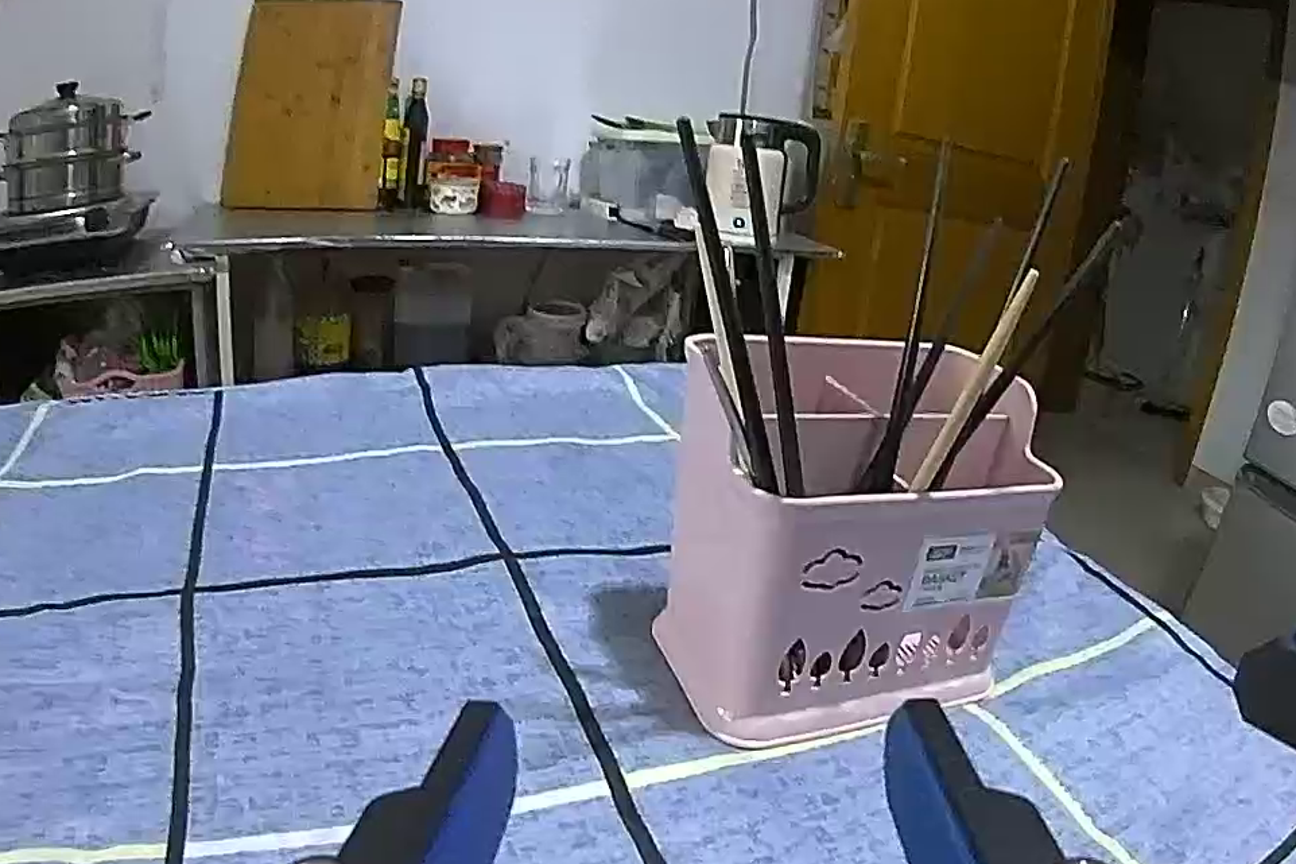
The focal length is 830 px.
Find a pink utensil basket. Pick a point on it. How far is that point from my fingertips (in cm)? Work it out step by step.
Where the fingertips would meet: pixel (693, 719), depth ≈ 13.1 cm
Pink utensil basket: pixel (830, 608), depth ≈ 30.8 cm
Forward = object depth - fingertip depth = 30.8 - 13.1 = 17.7 cm
Right of the fingertips ≈ 5.1 cm
Down from the fingertips ≈ 0.5 cm
Straight-line distance = √(forward² + right² + down²) = √(17.7² + 5.1² + 0.5²) = 18.4 cm
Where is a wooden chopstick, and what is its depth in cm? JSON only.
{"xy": [950, 437], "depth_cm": 28.4}
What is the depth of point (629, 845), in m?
0.27
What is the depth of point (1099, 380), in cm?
351.1
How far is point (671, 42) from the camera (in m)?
1.64
